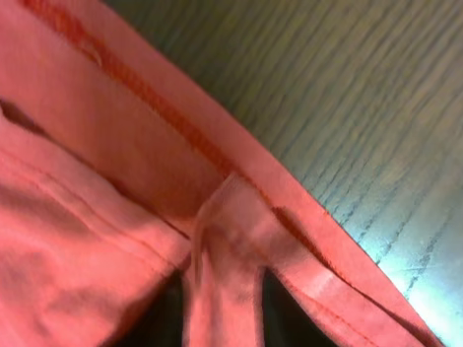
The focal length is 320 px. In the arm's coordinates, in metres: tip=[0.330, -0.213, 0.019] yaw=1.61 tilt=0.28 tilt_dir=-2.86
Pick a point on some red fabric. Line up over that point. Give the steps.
Red fabric: at (46, 250)
Spot straight below the gripper: (224, 257)
Gap right in the image ≈ -0.071 m
Gap up in the image ≈ -0.001 m
Image right, in the arm's axes = (cos(yaw), sin(yaw)) = (cos(1.61), sin(1.61)) = (-0.039, 0.999)
Image up, in the arm's axes = (-sin(yaw), cos(yaw)) = (-0.999, -0.039)
Move = gap right × image right + gap up × image up = -0.071 × (-0.039, 0.999) + (-0.001) × (-0.999, -0.039) = (0.004, -0.071) m
New position = tip + move = (0.330, -0.213) + (0.004, -0.071) = (0.334, -0.284) m
Distance to move = √(0.004² + (-0.071)²) = 0.071 m
Lined up already (within 0.02 m)? 0.071 ≥ 0.02, so no
